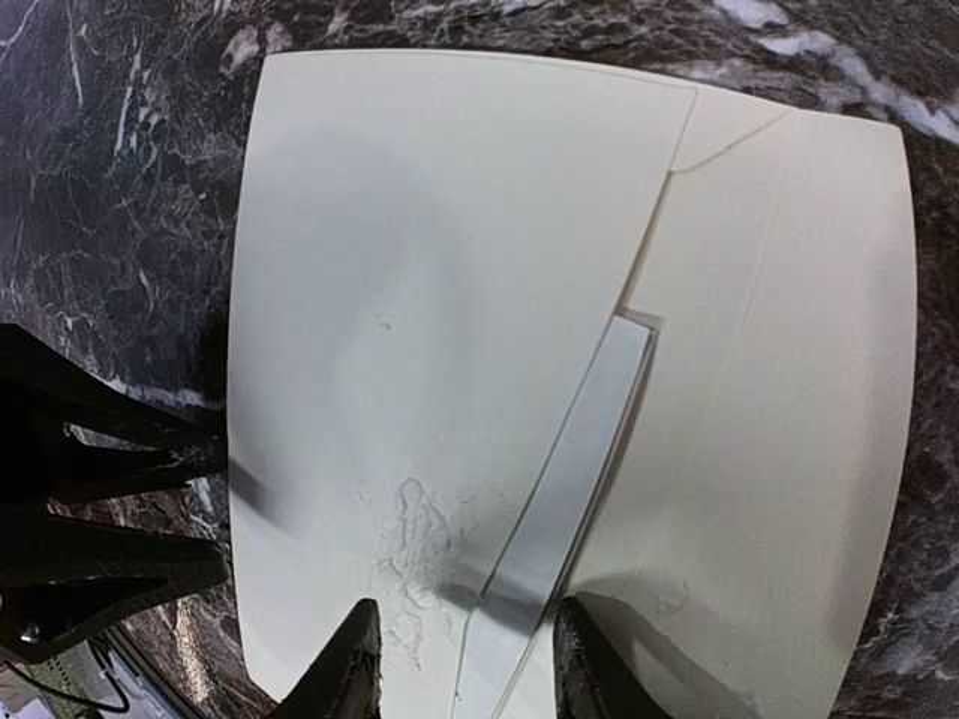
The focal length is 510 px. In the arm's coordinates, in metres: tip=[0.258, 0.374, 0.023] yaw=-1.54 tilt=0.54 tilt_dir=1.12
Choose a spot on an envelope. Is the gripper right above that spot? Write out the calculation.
Envelope: pixel (457, 213)
Going straight down, the gripper lands at: (487, 597)
Error right in the image ≈ -0.006 m
Error up in the image ≈ 0.077 m
Image right, in the arm's axes = (cos(yaw), sin(yaw)) = (cos(-1.54), sin(-1.54)) = (0.031, -1.000)
Image up, in the arm's axes = (-sin(yaw), cos(yaw)) = (1.000, 0.031)
Move = error right * image right + error up * image up = -0.006 * (0.031, -1.000) + 0.077 * (1.000, 0.031) = (0.077, 0.008) m
Goal = tip + move = (0.258, 0.374) + (0.077, 0.008) = (0.335, 0.382) m
Length of the move = sqrt(0.077^2 + 0.008^2) = 0.077 m
Lined up (within 0.02 m)? 0.077 >= 0.02, so no
